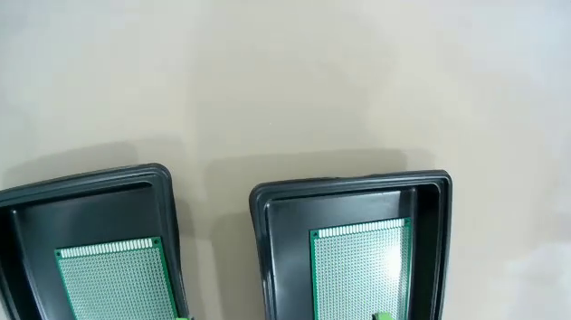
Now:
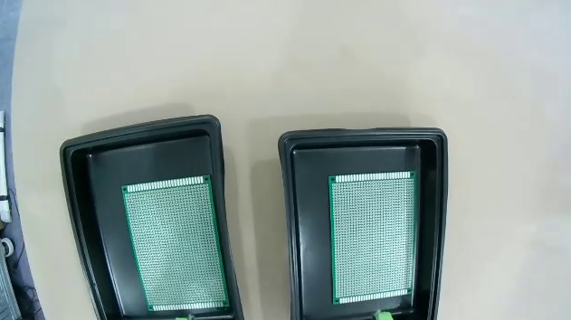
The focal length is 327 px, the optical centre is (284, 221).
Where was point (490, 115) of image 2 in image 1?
[490, 145]
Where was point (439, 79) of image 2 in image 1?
[437, 105]
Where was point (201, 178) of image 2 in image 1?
[149, 241]
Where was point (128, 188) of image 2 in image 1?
[63, 253]
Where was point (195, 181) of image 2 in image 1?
[142, 244]
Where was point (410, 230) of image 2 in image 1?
[403, 284]
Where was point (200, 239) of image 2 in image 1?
[153, 310]
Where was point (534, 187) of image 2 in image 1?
[529, 219]
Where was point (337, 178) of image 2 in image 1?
[321, 232]
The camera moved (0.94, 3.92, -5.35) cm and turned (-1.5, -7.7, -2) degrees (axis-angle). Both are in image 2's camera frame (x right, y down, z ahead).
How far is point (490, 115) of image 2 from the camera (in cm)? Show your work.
Match in image 1: (490, 145)
Lens distortion: too large to triangulate
Estimated depth: about 26.8 cm
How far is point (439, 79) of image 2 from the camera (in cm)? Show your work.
Match in image 1: (437, 105)
Lens distortion: too large to triangulate
Estimated depth: about 25.7 cm
